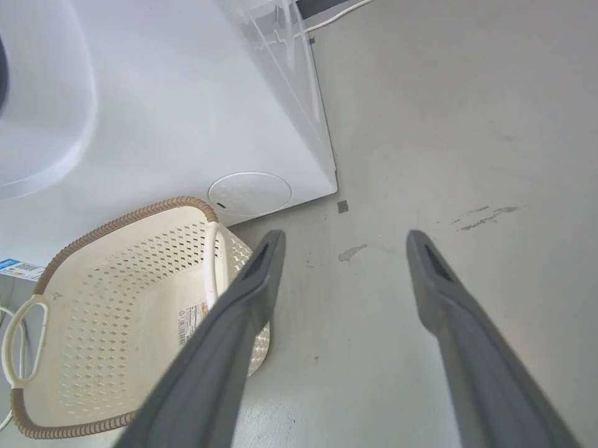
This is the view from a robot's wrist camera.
| the white washing machine located at (157, 112) / the spot at (401, 177) distance | 332 mm. |
| the white washing machine located at (157, 112) z distance from camera | 302 mm. |
| measured depth of the spot at (401, 177) | 460 mm. |
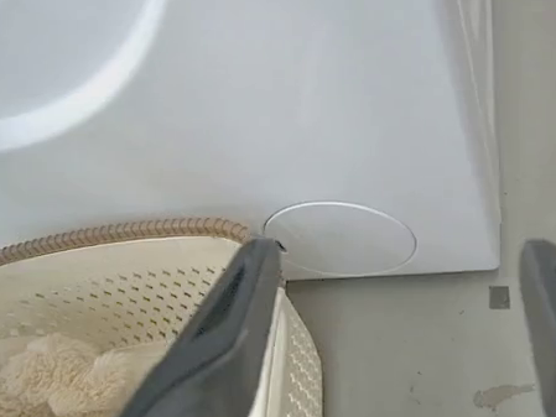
| the washing machine located at (285, 30) / the spot at (404, 245) distance | 204 mm. |
| the spot at (66, 306) z distance from camera | 529 mm. |
| measured depth of the washing machine located at (285, 30) | 292 mm. |
